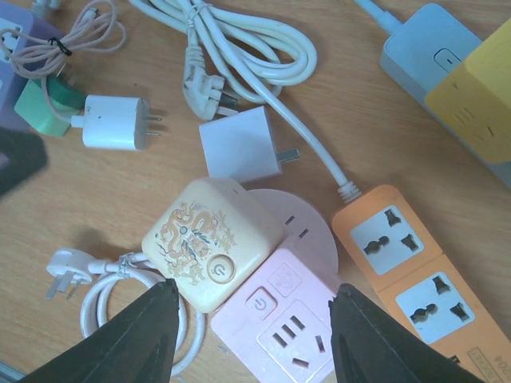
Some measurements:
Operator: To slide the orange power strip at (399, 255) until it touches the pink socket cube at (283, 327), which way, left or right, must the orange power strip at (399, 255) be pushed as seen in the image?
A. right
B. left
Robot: B
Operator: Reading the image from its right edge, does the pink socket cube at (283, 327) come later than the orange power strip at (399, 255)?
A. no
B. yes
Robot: B
